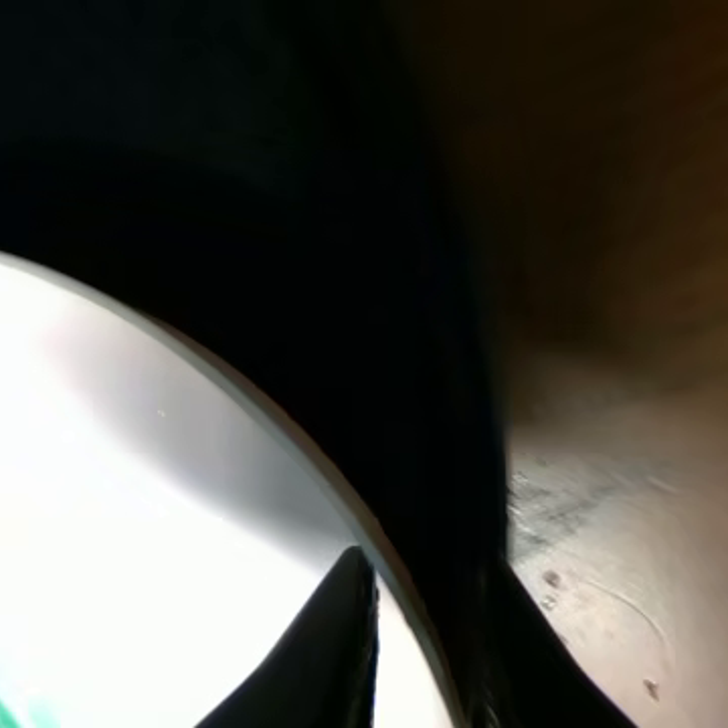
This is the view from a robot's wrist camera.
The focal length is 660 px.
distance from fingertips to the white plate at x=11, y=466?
0.097 m
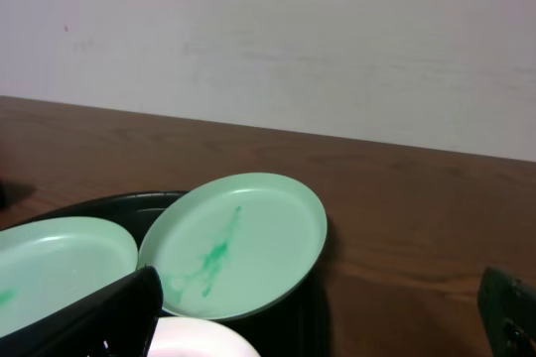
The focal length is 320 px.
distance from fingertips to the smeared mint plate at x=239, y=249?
0.239 m
